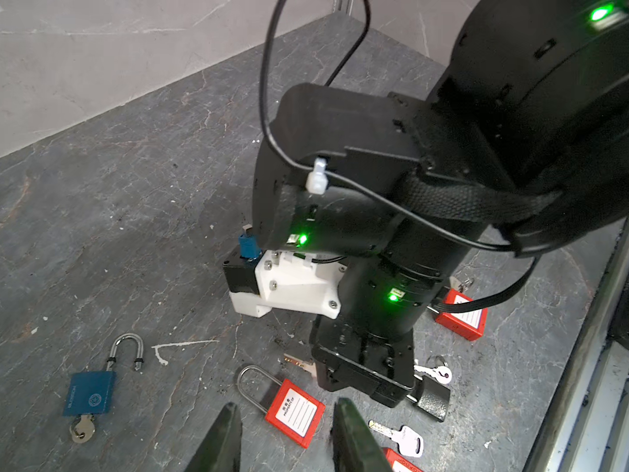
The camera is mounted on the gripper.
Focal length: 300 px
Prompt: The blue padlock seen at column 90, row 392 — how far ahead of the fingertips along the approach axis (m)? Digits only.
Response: 0.134

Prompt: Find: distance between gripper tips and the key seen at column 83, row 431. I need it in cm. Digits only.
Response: 27.2

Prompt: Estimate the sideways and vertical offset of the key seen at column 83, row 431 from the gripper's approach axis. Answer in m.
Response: left by 0.182; down by 0.168

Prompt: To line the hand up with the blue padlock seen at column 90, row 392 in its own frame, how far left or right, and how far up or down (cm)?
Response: left by 18.1; down by 14.7

